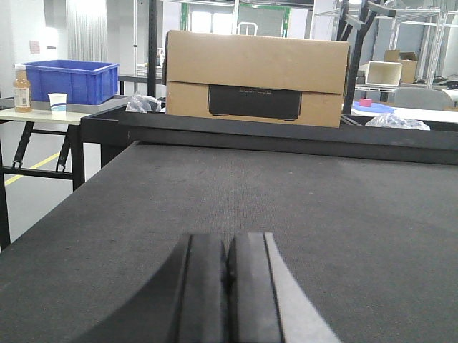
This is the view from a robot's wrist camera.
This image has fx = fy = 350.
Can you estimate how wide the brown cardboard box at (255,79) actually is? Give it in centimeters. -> The brown cardboard box at (255,79) is roughly 21.6 centimeters across.
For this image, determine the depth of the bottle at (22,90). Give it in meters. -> The bottle at (22,90) appears at a camera distance of 1.248 meters.
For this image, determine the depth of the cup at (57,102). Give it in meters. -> The range from the camera to the cup at (57,102) is 1.277 meters.
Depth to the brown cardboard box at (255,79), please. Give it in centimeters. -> The brown cardboard box at (255,79) has a depth from the camera of 89.0 centimeters.
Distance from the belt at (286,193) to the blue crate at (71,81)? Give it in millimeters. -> The blue crate at (71,81) and the belt at (286,193) are 1014 millimeters apart.
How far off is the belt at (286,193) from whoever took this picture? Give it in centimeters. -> From the viewpoint of this photo, the belt at (286,193) is 64.7 centimeters away.
